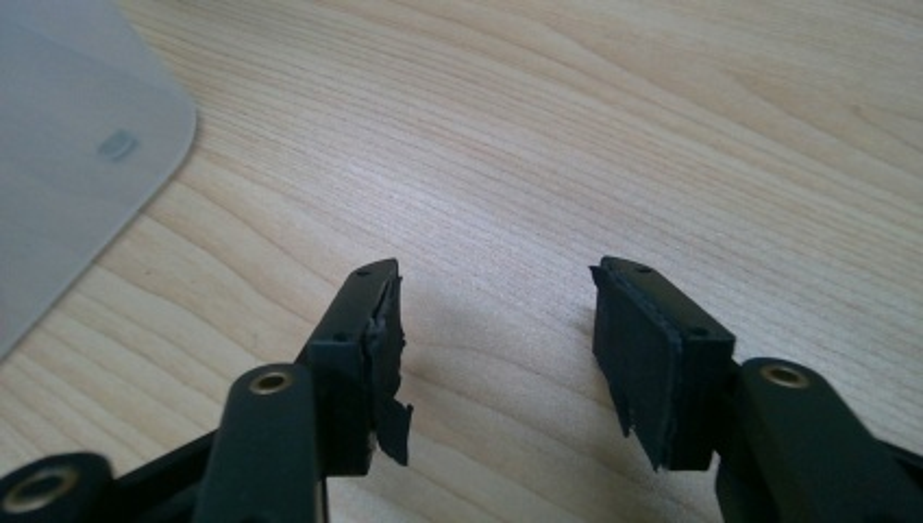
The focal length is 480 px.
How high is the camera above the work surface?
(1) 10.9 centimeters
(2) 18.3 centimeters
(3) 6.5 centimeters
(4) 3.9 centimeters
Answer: 1
